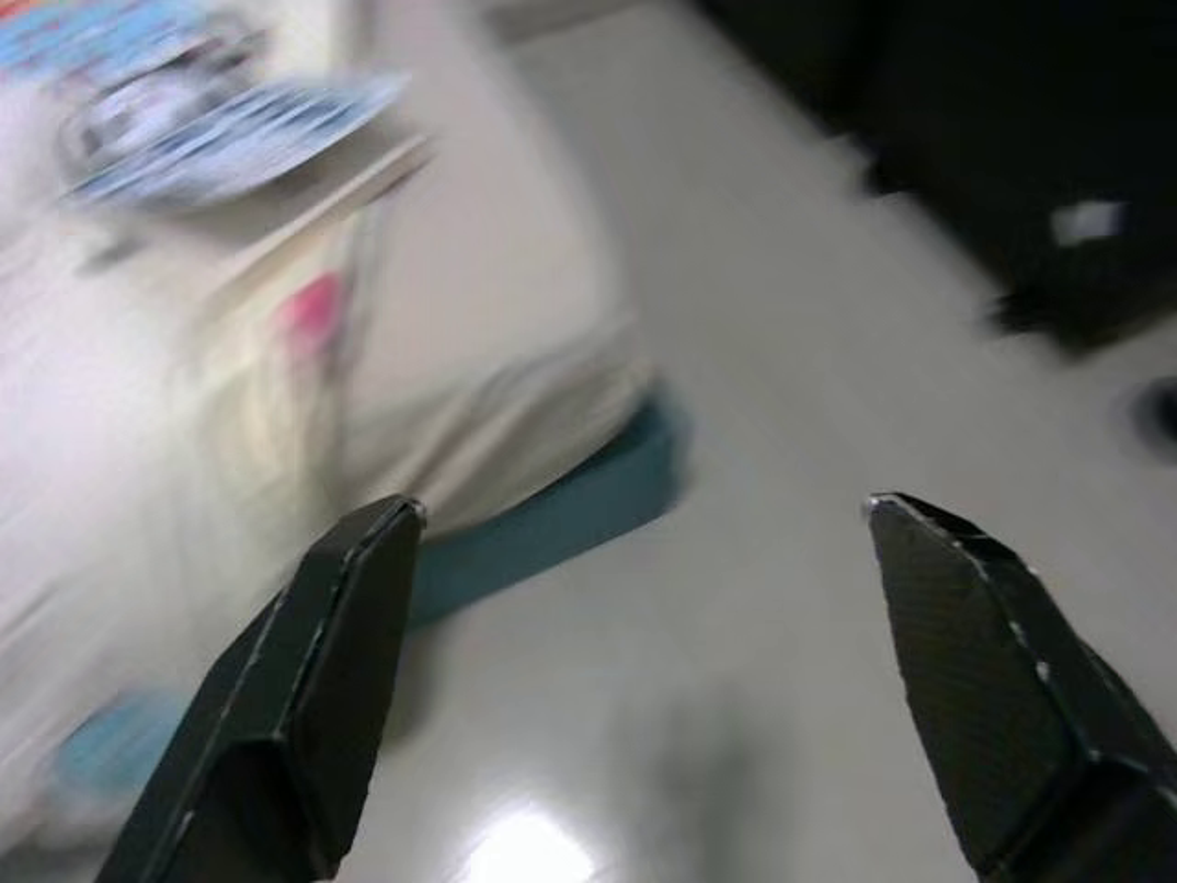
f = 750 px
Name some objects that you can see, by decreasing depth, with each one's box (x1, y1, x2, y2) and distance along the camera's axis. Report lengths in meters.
- bed mattress: [340, 0, 651, 535]; 0.488 m
- white plastic bag: [0, 92, 335, 854]; 0.396 m

